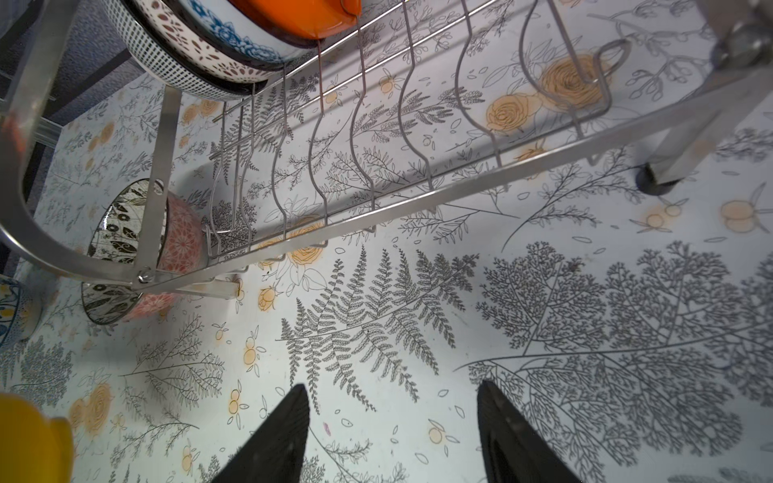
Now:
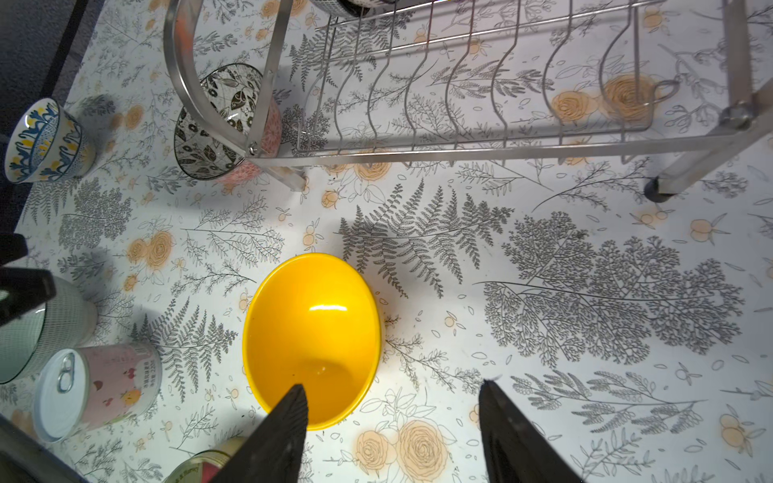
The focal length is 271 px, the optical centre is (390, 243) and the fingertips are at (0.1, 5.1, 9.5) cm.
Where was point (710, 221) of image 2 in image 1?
[747, 200]
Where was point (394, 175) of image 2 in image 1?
[331, 250]
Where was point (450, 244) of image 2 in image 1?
[412, 321]
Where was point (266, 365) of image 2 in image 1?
out of view
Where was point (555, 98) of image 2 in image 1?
[489, 109]
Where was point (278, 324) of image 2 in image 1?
out of view
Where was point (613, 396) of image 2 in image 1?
out of view
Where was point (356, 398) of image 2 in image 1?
out of view
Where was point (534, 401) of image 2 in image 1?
out of view
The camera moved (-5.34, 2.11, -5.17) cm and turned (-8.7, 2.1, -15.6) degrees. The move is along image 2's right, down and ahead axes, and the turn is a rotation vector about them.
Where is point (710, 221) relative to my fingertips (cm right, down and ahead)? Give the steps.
In image 1: (747, 200)
Lens distortion: small
With the camera's turn undone = (747, 200) rotated by (8.7, -2.1, 15.6) degrees = (728, 254)
Parallax in y = 254 - 221 = 33 px
Pixels from centre = 254 - 243 = 11 px
Depth = (focal length · move down - pixels from centre · move ahead) / parallax = (271 · 2.11 - 11 · (-5.17)) / 33 = (571.81 - (-56.87)) / 33 = 628.68 / 33 = 19.1 cm
Right of the camera ≈ 22.7 cm
Down from the camera ≈ -1.4 cm
Offset = (right, down, depth) - fingertips = (22.7, -1.4, 19.1) - (0.1, 5.1, 9.5) = (22.6, -6.5, 9.6) cm
Would closing now pinch that exact spot? no
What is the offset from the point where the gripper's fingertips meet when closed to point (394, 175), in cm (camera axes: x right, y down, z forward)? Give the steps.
In image 1: (331, 250)
Lens distortion: small
With the camera's turn undone = (331, 250) rotated by (8.7, -2.1, 15.6) degrees = (326, 191)
Parallax in x = 326 - 394 = -68 px
Pixels from centre = 326 - 390 = -64 px
Depth = (focal length · move right - pixels from centre · move ahead) / parallax = (271 · (-5.34) - (-64) · (-5.17)) / (-68) = (-1447.14 - 330.88) / (-68) = -1778.02 / (-68) = 26.1 cm
Right of the camera ≈ 0.4 cm
Down from the camera ≈ -6.1 cm
Offset = (right, down, depth) - fingertips = (0.4, -6.1, 26.1) - (0.1, 5.1, 9.5) = (0.3, -11.2, 16.6) cm
Would closing now pinch that exact spot? no
